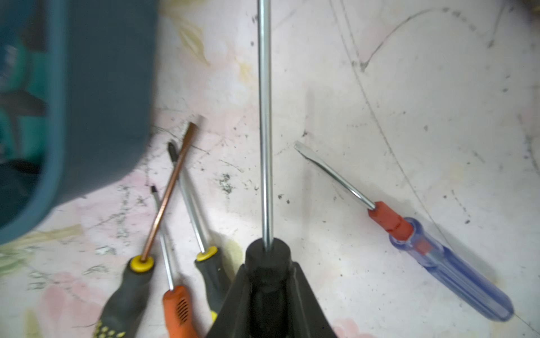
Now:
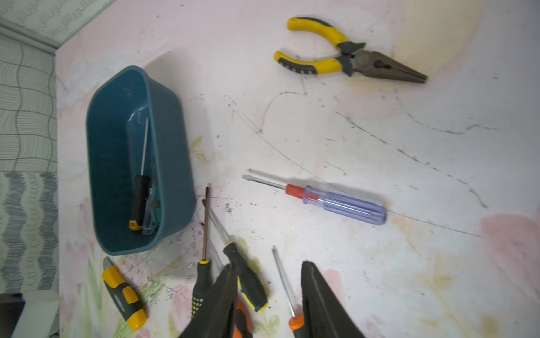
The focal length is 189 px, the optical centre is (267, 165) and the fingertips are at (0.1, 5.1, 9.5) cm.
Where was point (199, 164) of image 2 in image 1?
[182, 57]
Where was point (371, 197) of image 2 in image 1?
[482, 268]
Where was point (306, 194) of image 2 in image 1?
[416, 238]
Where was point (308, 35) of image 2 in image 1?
out of view
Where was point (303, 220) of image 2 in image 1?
[364, 259]
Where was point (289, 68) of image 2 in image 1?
out of view
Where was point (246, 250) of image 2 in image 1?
[236, 265]
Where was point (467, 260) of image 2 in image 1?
out of view
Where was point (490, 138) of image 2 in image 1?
out of view
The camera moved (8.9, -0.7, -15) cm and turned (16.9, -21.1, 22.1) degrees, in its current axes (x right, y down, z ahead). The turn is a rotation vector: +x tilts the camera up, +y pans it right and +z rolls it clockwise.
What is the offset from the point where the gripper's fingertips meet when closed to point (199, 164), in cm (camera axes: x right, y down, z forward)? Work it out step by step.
In image 1: (182, 57)
Lens distortion: small
Without the rotation = (182, 57) rotated by (-16.9, 21.1, -22.1) degrees = (242, 148)
Parallax in x = 242 - 199 = 43 px
Pixels from centre = 242 - 267 = -25 px
Depth = (focal length * move right - pixels from centre * move ahead) / parallax = (189 * 8.9 - (-25) * (-15)) / 43 = (1682.1 - 375) / 43 = 1307.1 / 43 = 30.4 cm
Right of the camera = (x - centre x) * depth / focal length = (199 - 267) * 30.4 / 189 = -10.9 cm
Down from the camera = (y - centre y) * depth / focal length = (164 - 165) * 30.4 / 189 = -0.2 cm
Offset = (right, down, depth) - fingertips = (-10.9, -0.2, 30.4) - (0.1, 5.1, 9.5) = (-11.0, -5.3, 20.9) cm
Is that point where the fingertips would close? no
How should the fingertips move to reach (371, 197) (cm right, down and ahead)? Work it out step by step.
In image 1: (482, 268)
Lens distortion: small
Without the rotation = (482, 268) rotated by (-16.9, 21.1, -22.1) degrees = (1053, 276)
Parallax in x = 1053 - 371 = 682 px
Pixels from centre = 1053 - 267 = 786 px
Depth = (focal length * move right - pixels from centre * move ahead) / parallax = (189 * 8.9 - 786 * (-15)) / 682 = (1682.1 - (-11790)) / 682 = 13472.1 / 682 = 19.8 cm
Right of the camera ~ 10.9 cm
Down from the camera ~ 3.1 cm
Offset = (right, down, depth) - fingertips = (10.9, 3.1, 19.8) - (0.1, 5.1, 9.5) = (10.8, -2.0, 10.3) cm
Is that point where the fingertips would close? no
